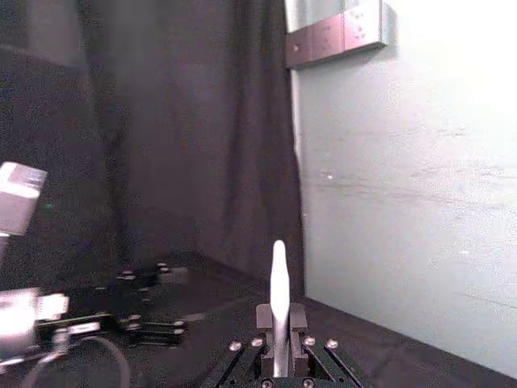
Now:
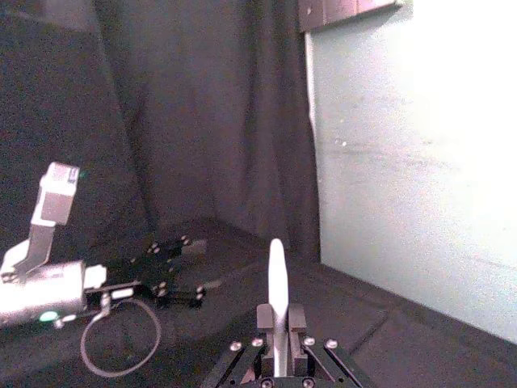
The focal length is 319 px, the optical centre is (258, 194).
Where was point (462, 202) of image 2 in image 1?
[453, 235]
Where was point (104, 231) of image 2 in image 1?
[72, 264]
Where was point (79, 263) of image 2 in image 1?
[34, 290]
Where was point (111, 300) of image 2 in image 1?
[71, 336]
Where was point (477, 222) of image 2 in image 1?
[469, 256]
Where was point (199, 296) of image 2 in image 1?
[178, 331]
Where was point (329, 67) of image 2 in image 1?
[315, 102]
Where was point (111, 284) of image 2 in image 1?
[72, 316]
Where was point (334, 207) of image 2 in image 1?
[320, 242]
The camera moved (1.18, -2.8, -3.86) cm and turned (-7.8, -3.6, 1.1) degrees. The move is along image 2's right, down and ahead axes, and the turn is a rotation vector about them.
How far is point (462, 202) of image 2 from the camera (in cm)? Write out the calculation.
Match in image 1: (453, 235)
Lens distortion: small
Corrected for the turn = (453, 235) rotated by (7.8, 3.6, -1.1) degrees = (480, 188)
Parallax in x = 480 − 462 = 18 px
Pixels from centre = 480 − 258 = 222 px
Depth = (focal length × move right − pixels from centre × move ahead) ÷ parallax = (319 × 1.18 − 222 × (-3.86)) ÷ 18 = (376.42 − (-856.92)) ÷ 18 = 1233.34 ÷ 18 = 68.5 cm
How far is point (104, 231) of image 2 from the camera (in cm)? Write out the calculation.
Match in image 1: (72, 264)
Lens distortion: small
Corrected for the turn = (72, 264) rotated by (7.8, 3.6, -1.1) degrees = (102, 221)
Parallax in y = 221 − 231 = -10 px
Pixels from centre = 221 − 194 = 27 px
Depth = (focal length × move down − pixels from centre × move ahead) ÷ parallax = (319 × (-2.8) − 27 × (-3.86)) ÷ (-10) = (-893.2 − (-104.22)) ÷ (-10) = -788.98 ÷ (-10) = 78.9 cm
